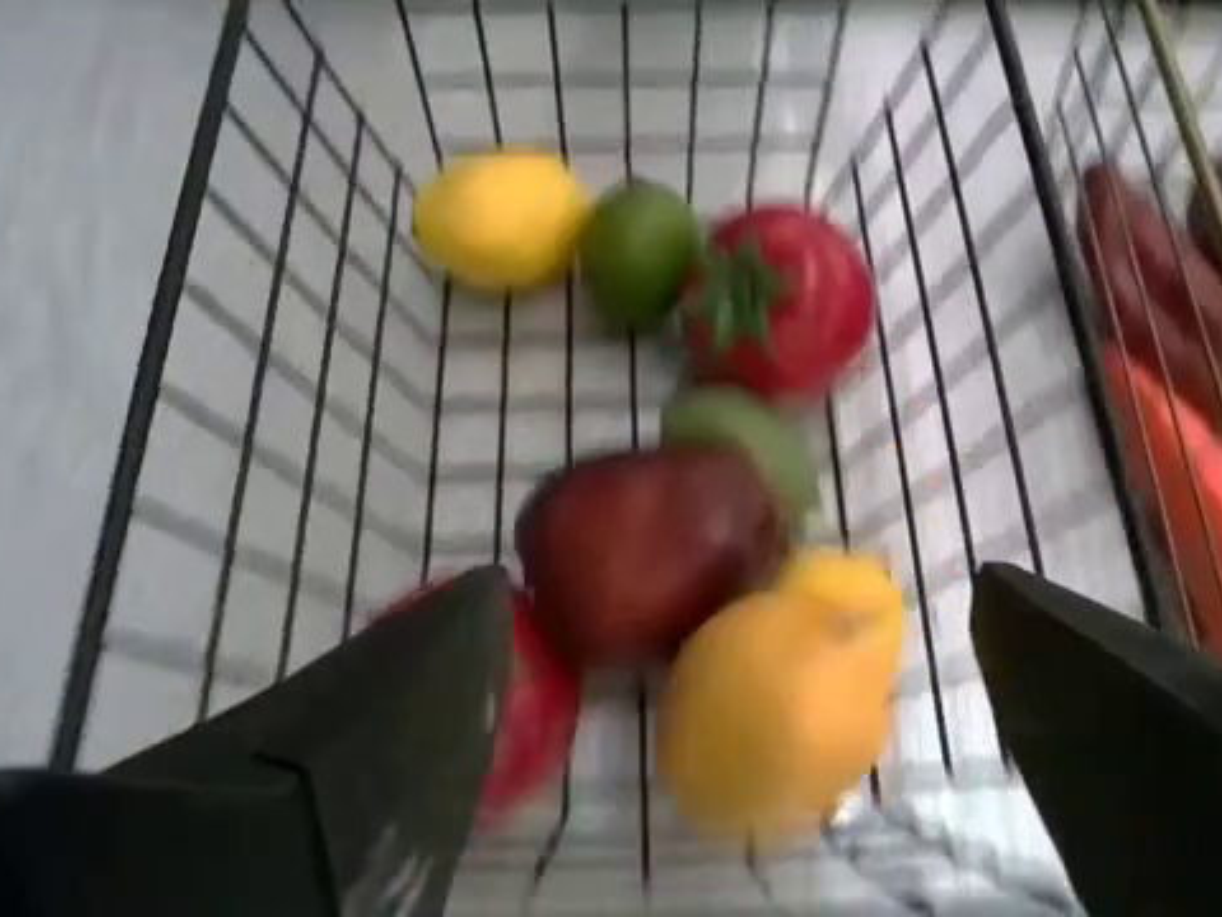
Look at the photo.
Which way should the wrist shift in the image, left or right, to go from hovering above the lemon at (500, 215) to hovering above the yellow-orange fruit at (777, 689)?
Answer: right
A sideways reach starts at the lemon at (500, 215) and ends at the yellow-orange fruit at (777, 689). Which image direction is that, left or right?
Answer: right
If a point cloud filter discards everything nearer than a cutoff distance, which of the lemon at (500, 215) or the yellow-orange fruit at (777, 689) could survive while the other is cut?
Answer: the lemon
